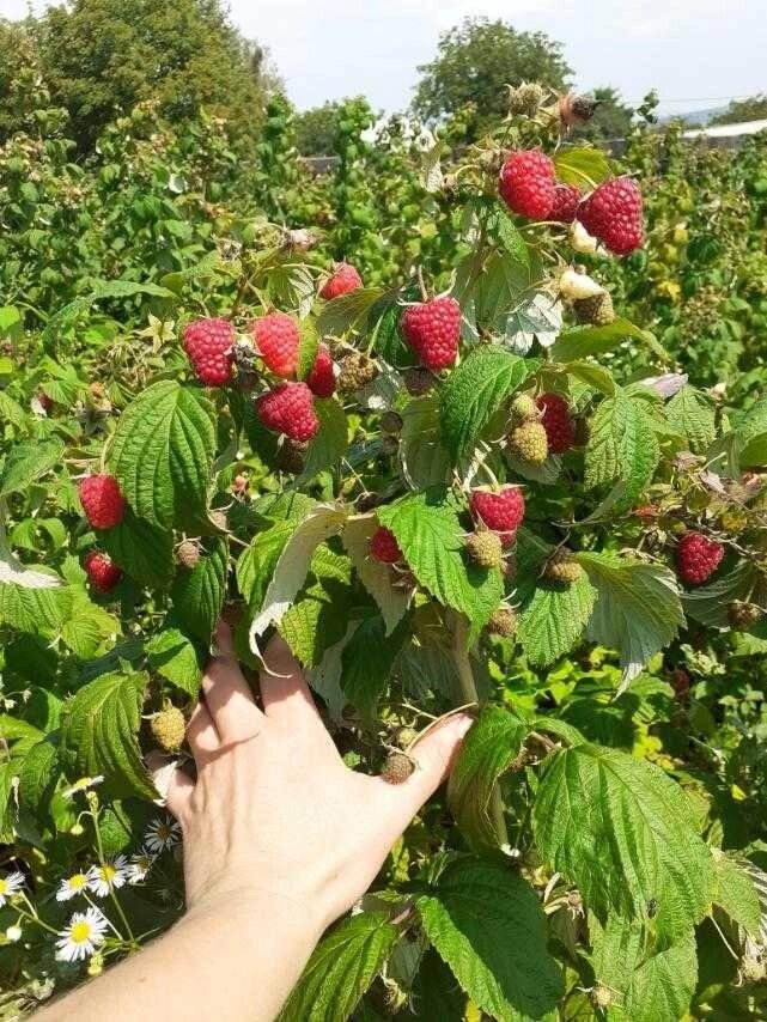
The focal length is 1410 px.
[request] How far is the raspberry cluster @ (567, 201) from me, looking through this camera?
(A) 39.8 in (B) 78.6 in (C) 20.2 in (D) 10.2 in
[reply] C
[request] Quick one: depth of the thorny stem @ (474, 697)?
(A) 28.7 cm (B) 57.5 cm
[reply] B
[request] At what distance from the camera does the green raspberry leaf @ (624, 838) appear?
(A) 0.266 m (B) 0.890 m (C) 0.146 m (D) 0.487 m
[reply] D
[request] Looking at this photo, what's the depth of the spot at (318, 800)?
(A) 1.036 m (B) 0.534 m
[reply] B
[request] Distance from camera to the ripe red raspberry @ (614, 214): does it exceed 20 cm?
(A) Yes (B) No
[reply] A
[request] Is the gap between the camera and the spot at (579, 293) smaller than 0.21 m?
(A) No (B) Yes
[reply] A
